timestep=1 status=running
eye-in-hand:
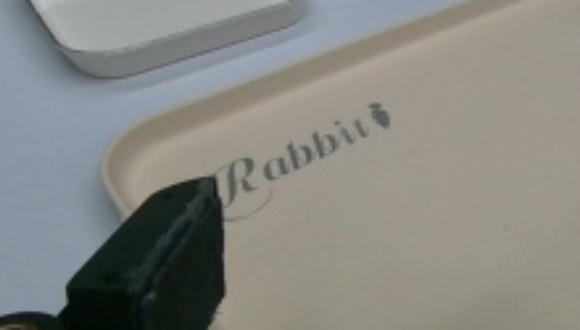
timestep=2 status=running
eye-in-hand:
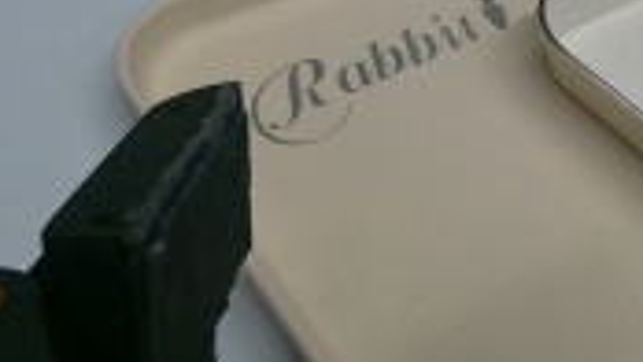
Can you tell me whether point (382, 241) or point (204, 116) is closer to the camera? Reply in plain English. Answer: Point (204, 116) is closer to the camera.
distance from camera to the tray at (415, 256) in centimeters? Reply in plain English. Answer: Around 21.1 cm.
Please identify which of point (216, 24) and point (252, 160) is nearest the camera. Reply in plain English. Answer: Point (252, 160), it seems.
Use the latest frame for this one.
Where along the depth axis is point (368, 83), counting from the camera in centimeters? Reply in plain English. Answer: Its depth is about 25.5 cm.
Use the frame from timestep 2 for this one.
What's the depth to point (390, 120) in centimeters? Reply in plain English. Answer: Roughly 24.4 cm from the viewpoint.
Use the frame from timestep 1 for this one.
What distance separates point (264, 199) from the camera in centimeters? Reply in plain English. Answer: Its depth is about 24.1 cm.
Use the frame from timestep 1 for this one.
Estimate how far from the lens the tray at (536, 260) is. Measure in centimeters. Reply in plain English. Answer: Estimated at 20.6 cm.
